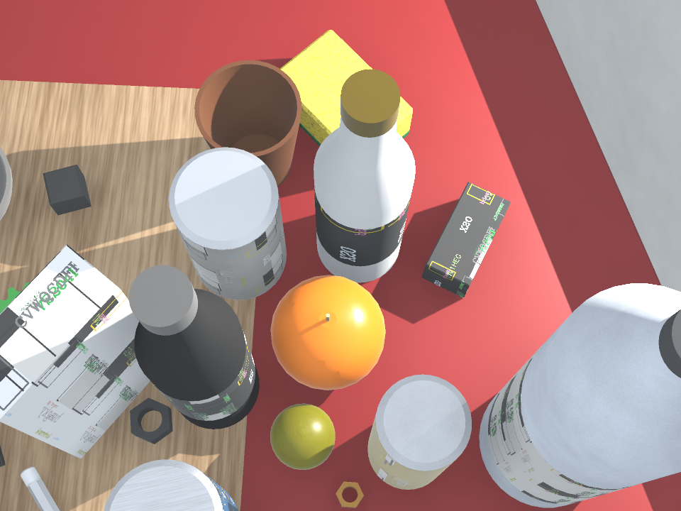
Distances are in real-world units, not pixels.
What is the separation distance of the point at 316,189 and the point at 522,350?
0.205 m

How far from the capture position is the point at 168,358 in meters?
0.513

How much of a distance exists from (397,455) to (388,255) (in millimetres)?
169

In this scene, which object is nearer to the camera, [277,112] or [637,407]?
[637,407]

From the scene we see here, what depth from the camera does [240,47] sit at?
763 millimetres

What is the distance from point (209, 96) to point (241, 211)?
4.33 inches

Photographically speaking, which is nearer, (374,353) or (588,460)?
(588,460)

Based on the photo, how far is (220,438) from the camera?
2.200 feet

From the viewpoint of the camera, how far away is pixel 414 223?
2.363 feet

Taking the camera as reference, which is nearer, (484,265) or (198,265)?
(198,265)

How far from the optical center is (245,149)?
731mm

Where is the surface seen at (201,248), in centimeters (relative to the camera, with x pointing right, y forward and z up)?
(-8.4, 59.5, 0.4)

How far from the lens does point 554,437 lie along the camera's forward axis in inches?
18.76

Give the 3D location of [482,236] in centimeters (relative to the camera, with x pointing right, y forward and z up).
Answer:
(9.8, 68.4, 1.3)

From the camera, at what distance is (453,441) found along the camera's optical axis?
540mm

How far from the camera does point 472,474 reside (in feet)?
2.185

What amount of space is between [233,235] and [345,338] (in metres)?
0.099
